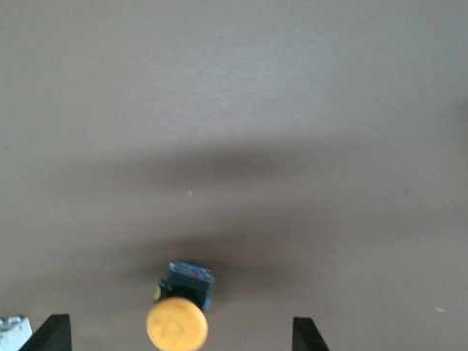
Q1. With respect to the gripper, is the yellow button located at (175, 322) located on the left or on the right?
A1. left

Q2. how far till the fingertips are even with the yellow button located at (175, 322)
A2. approx. 7.4cm

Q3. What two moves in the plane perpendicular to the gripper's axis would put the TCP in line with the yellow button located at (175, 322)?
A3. left 1.0cm, down 3.4cm

